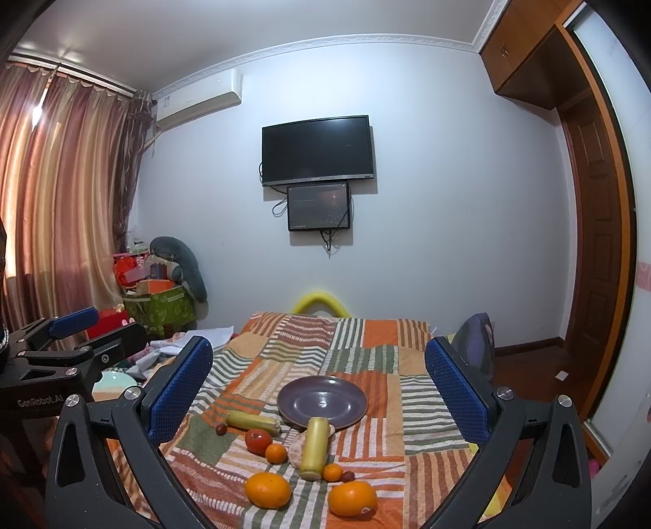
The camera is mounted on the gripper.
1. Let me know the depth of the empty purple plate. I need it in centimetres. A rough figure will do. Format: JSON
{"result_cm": 51}
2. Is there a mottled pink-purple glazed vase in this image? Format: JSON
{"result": false}
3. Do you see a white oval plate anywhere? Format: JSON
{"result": false}
